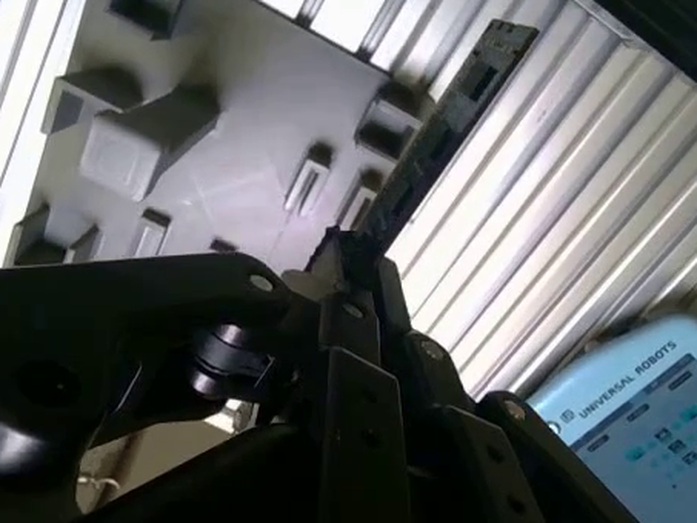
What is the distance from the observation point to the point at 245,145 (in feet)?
1.239

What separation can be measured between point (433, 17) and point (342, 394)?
31.6cm

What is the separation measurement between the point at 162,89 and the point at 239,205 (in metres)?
0.082

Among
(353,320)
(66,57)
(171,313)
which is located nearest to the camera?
(171,313)

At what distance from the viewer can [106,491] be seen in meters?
0.564

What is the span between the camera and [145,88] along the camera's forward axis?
0.364 metres

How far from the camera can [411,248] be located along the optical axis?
41.1cm

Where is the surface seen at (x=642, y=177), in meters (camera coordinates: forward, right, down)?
(0.391, 0.186, -0.053)

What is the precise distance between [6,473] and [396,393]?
0.055 metres

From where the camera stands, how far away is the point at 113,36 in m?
0.354

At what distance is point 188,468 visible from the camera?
7.4cm

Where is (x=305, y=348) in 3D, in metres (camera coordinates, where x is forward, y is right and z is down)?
(0.109, -0.008, 0.016)

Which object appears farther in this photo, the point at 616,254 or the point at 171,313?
the point at 616,254

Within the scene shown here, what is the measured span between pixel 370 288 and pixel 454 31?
0.267m

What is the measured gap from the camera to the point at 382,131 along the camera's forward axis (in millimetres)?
359

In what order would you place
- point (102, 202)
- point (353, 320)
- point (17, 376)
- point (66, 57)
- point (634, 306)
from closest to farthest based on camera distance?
point (17, 376) → point (353, 320) → point (66, 57) → point (102, 202) → point (634, 306)

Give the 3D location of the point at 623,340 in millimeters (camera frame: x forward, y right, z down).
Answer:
(405, 184, 53)

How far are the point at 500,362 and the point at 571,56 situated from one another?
21.1cm

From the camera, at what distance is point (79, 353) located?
75 millimetres

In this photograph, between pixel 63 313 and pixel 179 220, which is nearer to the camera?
pixel 63 313

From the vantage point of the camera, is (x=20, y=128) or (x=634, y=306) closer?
(x=20, y=128)

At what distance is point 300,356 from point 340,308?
0.016 metres

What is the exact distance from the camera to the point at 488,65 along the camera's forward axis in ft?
0.486
